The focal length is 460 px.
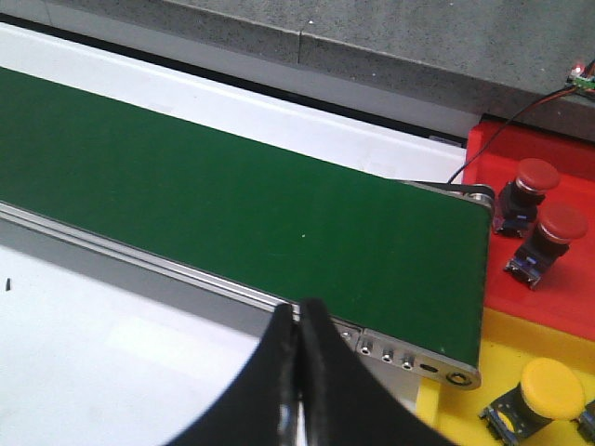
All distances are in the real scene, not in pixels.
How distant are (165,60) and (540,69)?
46.1cm

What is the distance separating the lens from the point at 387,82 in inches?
20.37

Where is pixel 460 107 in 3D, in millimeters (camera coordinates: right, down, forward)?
(184, -116, 510)

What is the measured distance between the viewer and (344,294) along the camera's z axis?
32.5 cm

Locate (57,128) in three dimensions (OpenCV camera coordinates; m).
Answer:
(-0.217, -0.076, 0.422)

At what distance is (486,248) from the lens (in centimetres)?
36.4

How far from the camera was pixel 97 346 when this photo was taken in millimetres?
361

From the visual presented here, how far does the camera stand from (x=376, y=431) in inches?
2.47

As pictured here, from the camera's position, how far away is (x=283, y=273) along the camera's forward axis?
0.33m

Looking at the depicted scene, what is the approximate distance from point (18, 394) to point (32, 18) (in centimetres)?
54.3

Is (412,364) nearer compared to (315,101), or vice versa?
(412,364)

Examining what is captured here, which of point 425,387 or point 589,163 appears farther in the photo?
point 589,163

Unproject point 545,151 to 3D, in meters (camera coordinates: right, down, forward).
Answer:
(0.281, -0.068, 0.518)

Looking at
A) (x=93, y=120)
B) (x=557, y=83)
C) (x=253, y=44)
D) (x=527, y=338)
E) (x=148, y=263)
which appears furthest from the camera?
(x=253, y=44)

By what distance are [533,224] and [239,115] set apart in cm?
34.8

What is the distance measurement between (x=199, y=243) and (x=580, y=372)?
32.1 cm

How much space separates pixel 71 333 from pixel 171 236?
0.380 feet

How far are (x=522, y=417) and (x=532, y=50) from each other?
0.40 metres

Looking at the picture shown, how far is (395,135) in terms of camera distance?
55.9cm

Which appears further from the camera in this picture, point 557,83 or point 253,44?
point 253,44

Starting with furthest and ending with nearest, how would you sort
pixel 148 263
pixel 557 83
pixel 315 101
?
pixel 315 101 → pixel 557 83 → pixel 148 263

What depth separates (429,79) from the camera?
498mm

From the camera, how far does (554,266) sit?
0.44 m
